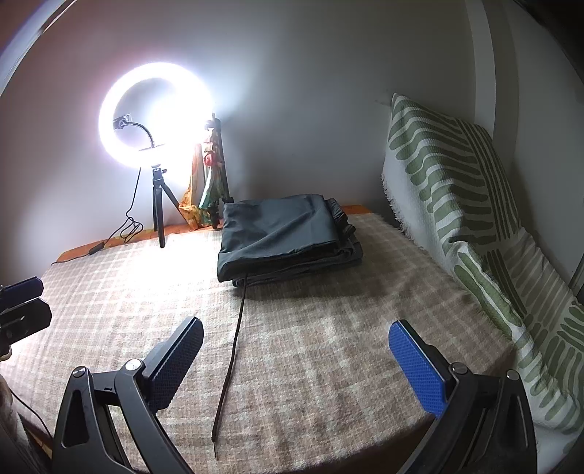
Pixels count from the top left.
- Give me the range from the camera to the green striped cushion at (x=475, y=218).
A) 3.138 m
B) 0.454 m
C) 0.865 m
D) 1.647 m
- B
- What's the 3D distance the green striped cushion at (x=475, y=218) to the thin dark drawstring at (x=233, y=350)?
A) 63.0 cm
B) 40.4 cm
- A
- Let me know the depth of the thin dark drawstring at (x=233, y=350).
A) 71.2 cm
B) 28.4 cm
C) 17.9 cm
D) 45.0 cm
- B
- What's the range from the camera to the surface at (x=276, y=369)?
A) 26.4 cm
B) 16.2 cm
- A
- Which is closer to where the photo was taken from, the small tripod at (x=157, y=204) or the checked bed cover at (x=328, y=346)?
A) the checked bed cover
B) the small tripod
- A
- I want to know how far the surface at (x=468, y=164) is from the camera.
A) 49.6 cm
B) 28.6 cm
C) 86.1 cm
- A
